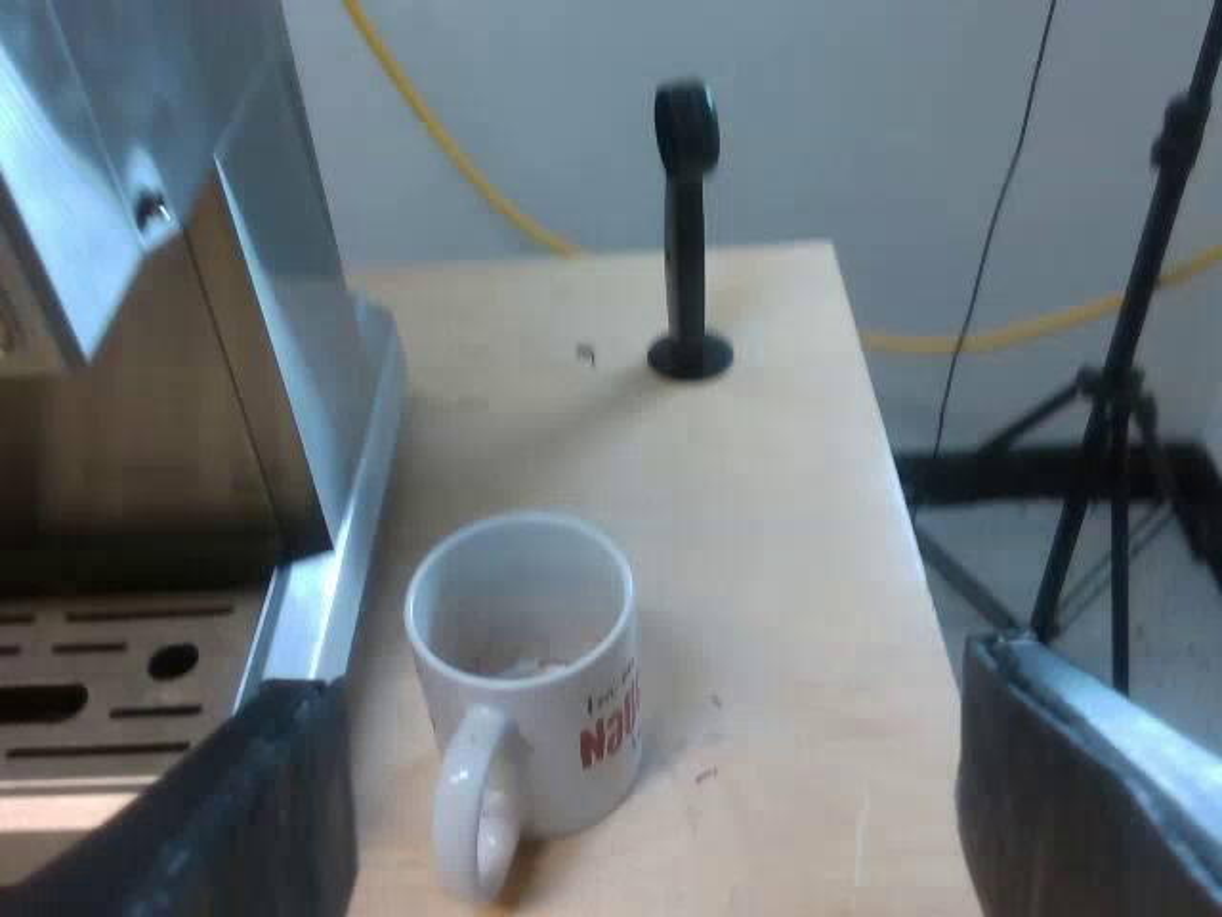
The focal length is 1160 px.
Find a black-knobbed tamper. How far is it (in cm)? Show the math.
Location: (684, 230)
Opposite edges: (690, 81), (690, 381)
Size in pixels = 381 - 81 = 300 px
Physical size ≈ 16.7 cm
Depth = focal length · physical size / size in pixels = 1160 · 16.7 / 300 = 64.6 cm
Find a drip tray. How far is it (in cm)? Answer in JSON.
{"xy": [134, 669], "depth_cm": 44.7}
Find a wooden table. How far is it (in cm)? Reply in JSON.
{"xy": [764, 440], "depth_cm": 61.8}
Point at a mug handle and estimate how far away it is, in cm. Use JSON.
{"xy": [468, 822], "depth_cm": 37.3}
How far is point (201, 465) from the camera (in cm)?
46.4
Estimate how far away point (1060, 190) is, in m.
1.24
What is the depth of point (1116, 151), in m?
1.21
